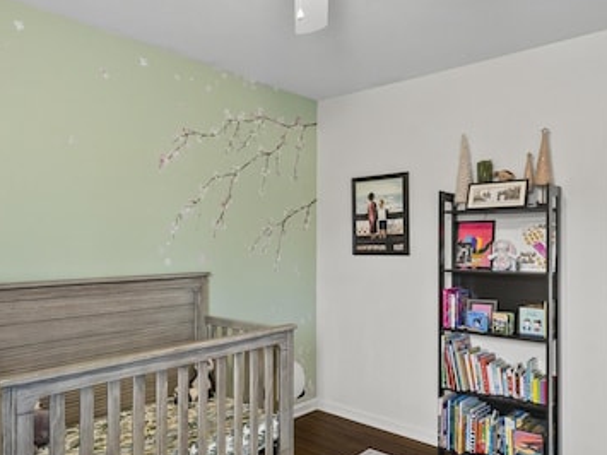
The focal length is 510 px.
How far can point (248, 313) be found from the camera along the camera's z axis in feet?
11.1

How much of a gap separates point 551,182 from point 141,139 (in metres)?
2.22

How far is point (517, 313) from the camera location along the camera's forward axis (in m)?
2.81

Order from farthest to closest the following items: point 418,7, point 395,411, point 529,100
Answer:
1. point 395,411
2. point 529,100
3. point 418,7

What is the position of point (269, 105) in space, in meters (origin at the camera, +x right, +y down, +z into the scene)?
(-0.23, -0.83, 3.52)

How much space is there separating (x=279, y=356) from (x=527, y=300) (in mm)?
1420

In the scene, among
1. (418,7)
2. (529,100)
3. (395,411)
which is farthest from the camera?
(395,411)

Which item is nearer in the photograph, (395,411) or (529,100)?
(529,100)

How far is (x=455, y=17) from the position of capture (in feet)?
8.18

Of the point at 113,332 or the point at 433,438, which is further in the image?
the point at 433,438

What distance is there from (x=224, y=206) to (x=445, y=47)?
5.18 feet

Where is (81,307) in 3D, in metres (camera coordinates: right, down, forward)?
(-1.07, 0.38, 2.44)

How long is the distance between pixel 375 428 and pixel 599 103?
239 centimetres

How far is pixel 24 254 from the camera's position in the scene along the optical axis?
2326 millimetres

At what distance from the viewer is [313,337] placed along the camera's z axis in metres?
3.87

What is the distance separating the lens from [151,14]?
2454 millimetres

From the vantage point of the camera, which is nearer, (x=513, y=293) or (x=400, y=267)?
(x=513, y=293)

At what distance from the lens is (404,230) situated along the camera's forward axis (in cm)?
340

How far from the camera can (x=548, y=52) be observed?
2.82 meters

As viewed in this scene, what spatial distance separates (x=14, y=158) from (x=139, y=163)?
0.63 meters

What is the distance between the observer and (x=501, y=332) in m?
2.78

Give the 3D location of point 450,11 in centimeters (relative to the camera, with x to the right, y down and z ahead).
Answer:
(68, -100, 242)

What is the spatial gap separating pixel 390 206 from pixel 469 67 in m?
0.98
